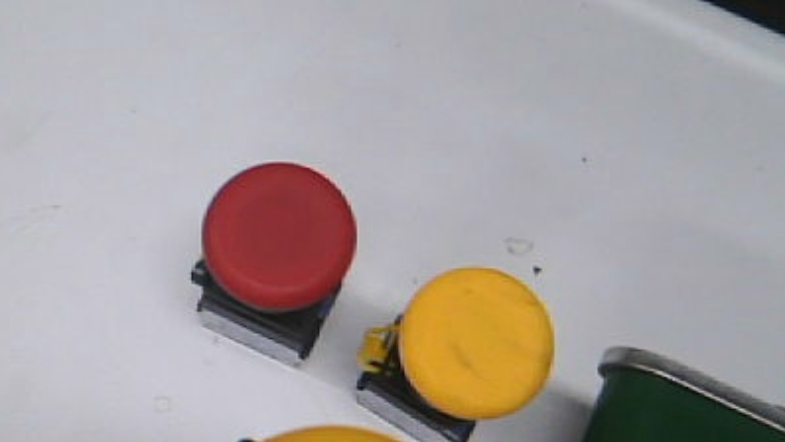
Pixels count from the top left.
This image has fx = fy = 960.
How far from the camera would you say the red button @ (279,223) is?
Somewhere near 23.8 cm.
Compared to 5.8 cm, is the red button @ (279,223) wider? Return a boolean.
False
